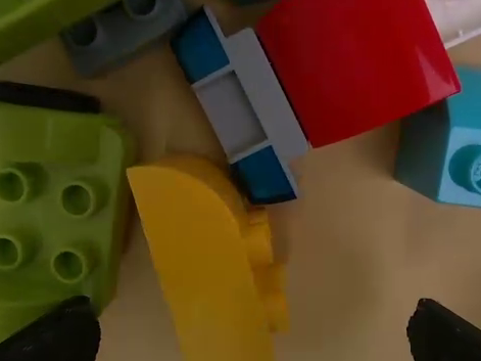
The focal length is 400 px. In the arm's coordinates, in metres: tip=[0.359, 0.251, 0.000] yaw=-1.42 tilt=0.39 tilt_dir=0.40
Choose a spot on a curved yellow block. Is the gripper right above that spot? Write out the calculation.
Curved yellow block: pixel (205, 278)
Where the gripper would land: (251, 320)
Error right in the picture ~ -0.008 m
Error up in the picture ~ 0.014 m
Picture right, in the arm's axes = (cos(yaw), sin(yaw)) = (cos(-1.42), sin(-1.42)) = (0.150, -0.989)
Picture up, in the arm's axes = (-sin(yaw), cos(yaw)) = (0.989, 0.150)
Move = error right * picture right + error up * picture up = -0.008 * (0.150, -0.989) + 0.014 * (0.989, 0.150) = (0.013, 0.010) m
Goal = tip + move = (0.359, 0.251) + (0.013, 0.010) = (0.372, 0.261) m
Distance to move = sqrt(0.013**2 + 0.010**2) = 0.016 m
Lined up (within 0.02 m)? 0.016 < 0.02, so yes
